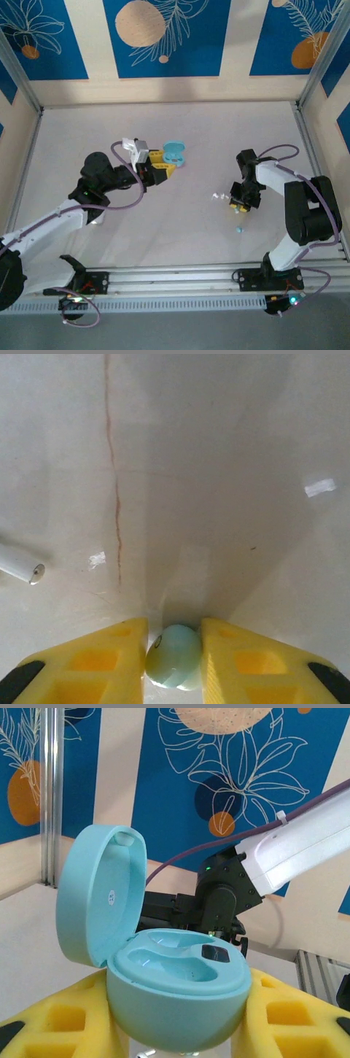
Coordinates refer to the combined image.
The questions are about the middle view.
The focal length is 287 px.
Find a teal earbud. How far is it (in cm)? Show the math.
Position in the image: (172, 654)
Opposite edges: (172, 687), (174, 624)
Apparent size = √((174 − 172)² + (687 − 624)²) = 63 px
Real size ≈ 1.8 cm
Distance = focal length × real size / apparent size = 287 × 1.8 / 63 = 8.2 cm
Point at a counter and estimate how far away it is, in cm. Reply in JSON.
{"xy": [245, 463], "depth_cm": 6.2}
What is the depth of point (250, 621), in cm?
8.8
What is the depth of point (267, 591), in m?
0.080
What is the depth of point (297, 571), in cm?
7.5
